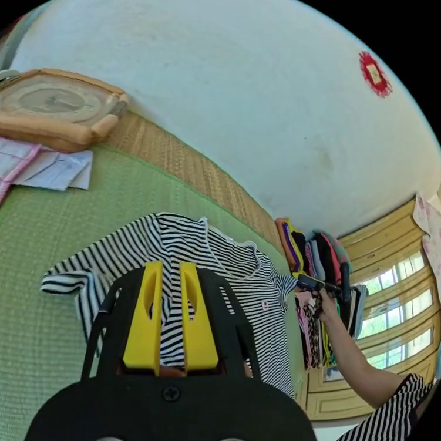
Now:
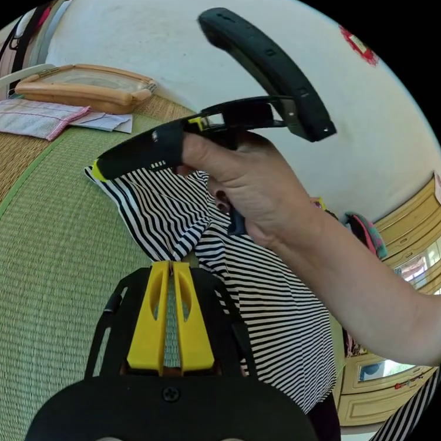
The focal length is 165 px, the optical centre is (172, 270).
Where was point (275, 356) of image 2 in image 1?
hidden
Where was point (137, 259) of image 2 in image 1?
hidden
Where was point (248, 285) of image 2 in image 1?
hidden
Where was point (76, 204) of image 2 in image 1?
[37, 326]
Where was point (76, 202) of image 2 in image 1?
[36, 323]
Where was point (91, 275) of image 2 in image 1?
hidden
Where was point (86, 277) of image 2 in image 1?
hidden
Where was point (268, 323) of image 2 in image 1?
hidden
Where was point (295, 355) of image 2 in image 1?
hidden
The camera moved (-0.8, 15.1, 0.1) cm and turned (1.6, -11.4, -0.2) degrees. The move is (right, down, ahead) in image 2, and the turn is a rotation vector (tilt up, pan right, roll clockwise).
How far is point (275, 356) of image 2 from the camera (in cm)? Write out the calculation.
Match in image 1: hidden, so can't triangulate
Depth by eye ≈ 23.4 cm
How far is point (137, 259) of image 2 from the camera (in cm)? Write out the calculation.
Match in image 1: hidden, so can't triangulate
Depth by eye ≈ 19.1 cm
